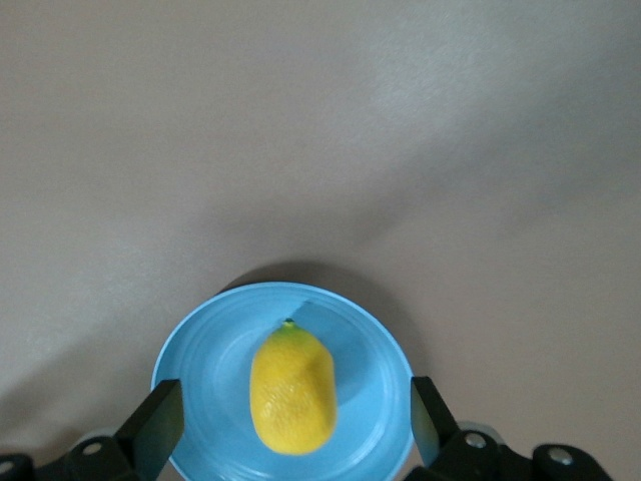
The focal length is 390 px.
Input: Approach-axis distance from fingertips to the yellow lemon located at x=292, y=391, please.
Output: 7.4 cm.
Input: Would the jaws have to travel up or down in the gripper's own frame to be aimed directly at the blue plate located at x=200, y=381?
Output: Down.
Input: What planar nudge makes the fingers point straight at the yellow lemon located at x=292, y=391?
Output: Left: 0.7 cm and down: 4.2 cm.
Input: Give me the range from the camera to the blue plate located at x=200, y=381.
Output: 29.9 cm.
